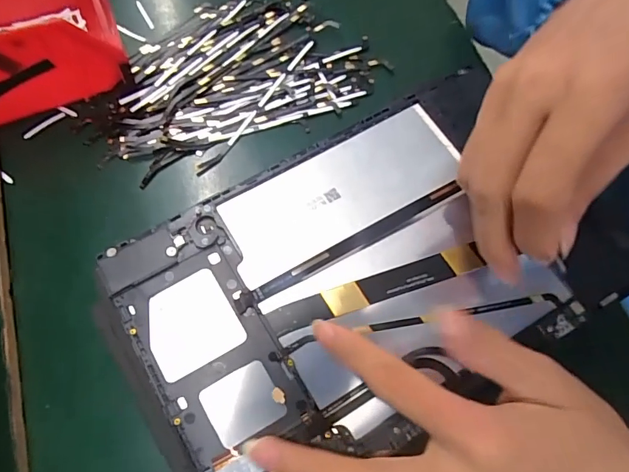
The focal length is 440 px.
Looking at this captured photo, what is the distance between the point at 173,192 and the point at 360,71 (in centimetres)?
16.2

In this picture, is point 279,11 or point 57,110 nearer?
point 57,110

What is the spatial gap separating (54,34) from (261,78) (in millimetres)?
134

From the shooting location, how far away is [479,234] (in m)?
0.196

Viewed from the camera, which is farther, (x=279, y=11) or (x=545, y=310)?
(x=279, y=11)

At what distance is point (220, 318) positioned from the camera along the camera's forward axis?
209 mm

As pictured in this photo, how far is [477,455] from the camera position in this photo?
163 mm

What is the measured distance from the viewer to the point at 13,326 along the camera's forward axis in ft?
0.788

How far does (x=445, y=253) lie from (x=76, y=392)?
0.700ft

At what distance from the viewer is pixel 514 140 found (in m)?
0.178

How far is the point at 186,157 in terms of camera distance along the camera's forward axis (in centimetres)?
30.0

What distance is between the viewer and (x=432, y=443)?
17.7cm

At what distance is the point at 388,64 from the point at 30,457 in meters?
0.335

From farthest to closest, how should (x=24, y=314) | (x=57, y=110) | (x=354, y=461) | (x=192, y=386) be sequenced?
(x=57, y=110)
(x=24, y=314)
(x=192, y=386)
(x=354, y=461)

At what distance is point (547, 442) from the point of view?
16.8 cm

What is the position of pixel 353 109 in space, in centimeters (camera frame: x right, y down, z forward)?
(2.7, -8.9, 32.2)

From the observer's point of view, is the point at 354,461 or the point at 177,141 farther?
the point at 177,141

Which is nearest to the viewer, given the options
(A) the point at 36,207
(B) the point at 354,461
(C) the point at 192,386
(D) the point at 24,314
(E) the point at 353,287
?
(B) the point at 354,461

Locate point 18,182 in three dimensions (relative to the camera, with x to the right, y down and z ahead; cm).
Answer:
(-20.0, -3.6, 28.7)

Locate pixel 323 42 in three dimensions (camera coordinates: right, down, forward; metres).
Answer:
(0.005, -0.143, 0.339)

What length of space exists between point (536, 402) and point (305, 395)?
9.3 centimetres

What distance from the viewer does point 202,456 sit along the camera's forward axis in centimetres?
18.5

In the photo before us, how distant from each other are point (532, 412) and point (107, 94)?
0.317 metres
